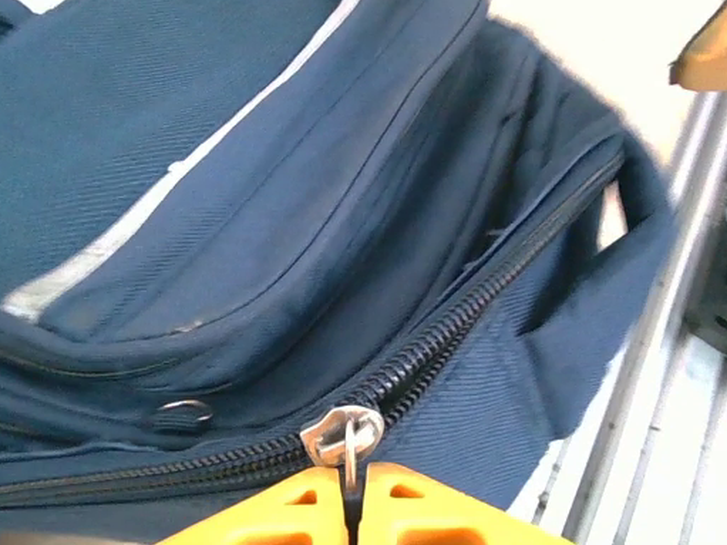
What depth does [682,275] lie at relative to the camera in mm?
337

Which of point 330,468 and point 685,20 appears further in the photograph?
point 685,20

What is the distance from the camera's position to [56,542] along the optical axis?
0.643 ft

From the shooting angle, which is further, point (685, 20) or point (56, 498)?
point (685, 20)

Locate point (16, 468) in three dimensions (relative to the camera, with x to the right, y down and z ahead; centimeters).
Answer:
(-7.8, 4.4, 12.0)

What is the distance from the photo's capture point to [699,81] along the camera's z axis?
0.349 ft

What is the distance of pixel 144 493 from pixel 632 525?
0.232m

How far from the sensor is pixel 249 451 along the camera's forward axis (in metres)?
0.111

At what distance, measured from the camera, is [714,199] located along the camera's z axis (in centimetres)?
36.9

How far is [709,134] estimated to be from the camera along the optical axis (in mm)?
408

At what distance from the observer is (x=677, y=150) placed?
1.287 ft

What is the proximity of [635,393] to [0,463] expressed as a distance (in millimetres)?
281

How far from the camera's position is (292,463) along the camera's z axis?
0.111m

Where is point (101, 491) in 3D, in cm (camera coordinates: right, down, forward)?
(-5.7, 4.8, 11.8)

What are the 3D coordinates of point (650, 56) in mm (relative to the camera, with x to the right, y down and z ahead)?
(220, -165, 435)

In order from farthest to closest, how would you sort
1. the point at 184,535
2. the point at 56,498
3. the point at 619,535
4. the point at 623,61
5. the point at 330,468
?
the point at 623,61 > the point at 619,535 > the point at 56,498 > the point at 330,468 > the point at 184,535

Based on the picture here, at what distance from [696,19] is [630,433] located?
38.1 cm

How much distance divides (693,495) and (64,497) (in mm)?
280

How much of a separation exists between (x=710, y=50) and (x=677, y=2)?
473mm

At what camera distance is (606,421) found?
27.8cm

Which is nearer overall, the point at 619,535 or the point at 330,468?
the point at 330,468

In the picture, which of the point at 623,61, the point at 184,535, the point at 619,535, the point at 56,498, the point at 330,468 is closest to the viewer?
the point at 184,535
